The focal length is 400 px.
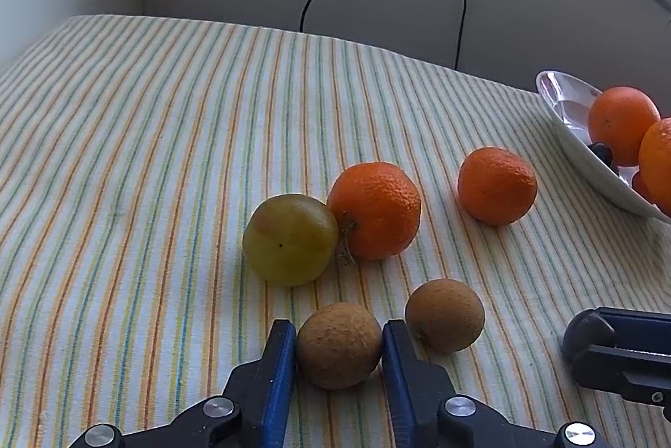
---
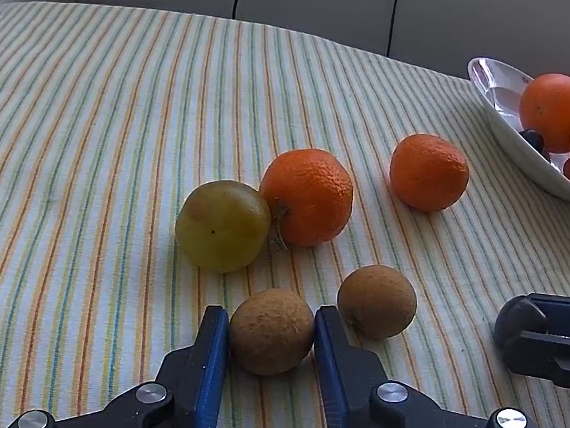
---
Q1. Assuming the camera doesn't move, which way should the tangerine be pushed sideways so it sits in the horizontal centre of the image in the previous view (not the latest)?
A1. Left

